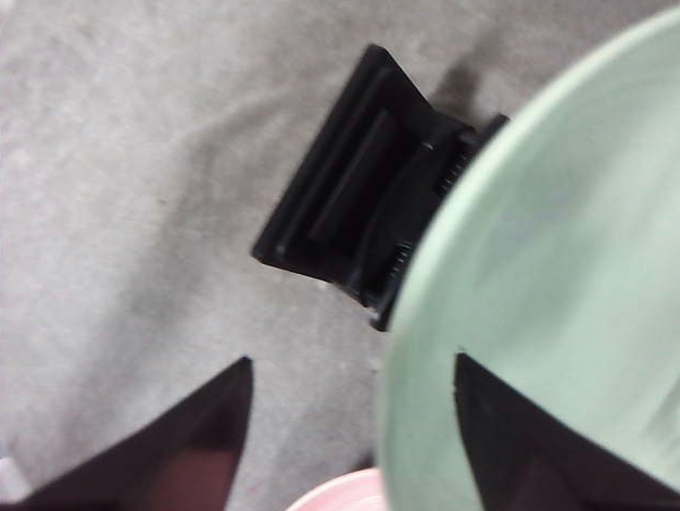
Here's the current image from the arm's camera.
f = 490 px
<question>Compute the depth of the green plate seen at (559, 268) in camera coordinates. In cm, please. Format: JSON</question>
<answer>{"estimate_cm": 15.6}</answer>
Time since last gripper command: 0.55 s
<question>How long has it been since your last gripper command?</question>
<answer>It has been 0.55 seconds since my last gripper command.</answer>
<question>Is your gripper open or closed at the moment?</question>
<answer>It is open.</answer>
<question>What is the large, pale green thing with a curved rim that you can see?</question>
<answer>It looks like a round plate.</answer>
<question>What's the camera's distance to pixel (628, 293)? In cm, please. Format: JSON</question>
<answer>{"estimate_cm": 17.4}</answer>
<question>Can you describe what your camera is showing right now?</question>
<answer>I see a close view of a grey surface with several objects on it, and the tips of my gripper in front of them.</answer>
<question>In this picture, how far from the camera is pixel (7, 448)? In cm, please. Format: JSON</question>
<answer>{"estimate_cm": 41.8}</answer>
